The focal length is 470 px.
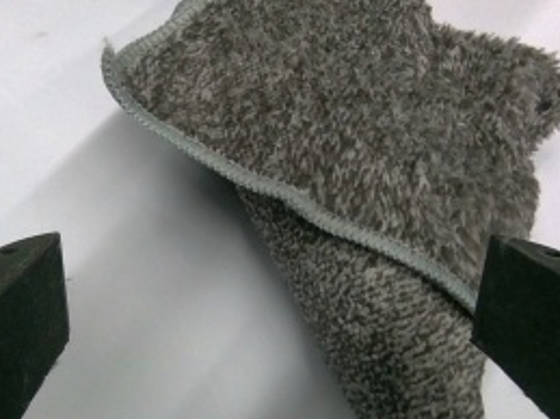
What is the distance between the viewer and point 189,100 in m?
0.146

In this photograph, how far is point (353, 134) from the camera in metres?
0.140

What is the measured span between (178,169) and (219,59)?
4.3 cm

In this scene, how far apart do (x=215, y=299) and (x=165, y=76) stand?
0.073m

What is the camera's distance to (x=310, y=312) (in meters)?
0.135

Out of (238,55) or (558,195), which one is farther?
(558,195)

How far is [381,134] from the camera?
0.467ft

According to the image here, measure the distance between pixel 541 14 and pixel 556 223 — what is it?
0.121 meters

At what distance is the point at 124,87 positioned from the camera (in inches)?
5.20

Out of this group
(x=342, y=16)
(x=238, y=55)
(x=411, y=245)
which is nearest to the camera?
(x=411, y=245)

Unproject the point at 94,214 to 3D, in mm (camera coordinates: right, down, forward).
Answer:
(-66, 2, 159)

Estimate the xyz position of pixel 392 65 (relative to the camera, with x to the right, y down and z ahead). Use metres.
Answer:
(0.038, -0.049, 0.168)

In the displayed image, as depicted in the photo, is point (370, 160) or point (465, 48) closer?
point (370, 160)

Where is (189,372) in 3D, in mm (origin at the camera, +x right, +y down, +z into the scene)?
(-28, 50, 140)

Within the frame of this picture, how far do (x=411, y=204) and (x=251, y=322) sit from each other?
6.2 centimetres

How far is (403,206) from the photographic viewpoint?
13.1 centimetres

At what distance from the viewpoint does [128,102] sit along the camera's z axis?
0.131m

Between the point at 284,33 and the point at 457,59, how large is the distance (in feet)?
0.225

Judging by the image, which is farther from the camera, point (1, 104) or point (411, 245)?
point (1, 104)

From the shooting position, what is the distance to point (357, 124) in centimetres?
14.3

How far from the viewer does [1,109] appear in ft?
0.571

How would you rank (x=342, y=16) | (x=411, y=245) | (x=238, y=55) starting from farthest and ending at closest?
(x=342, y=16) > (x=238, y=55) > (x=411, y=245)

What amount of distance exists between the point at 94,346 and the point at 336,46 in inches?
5.03
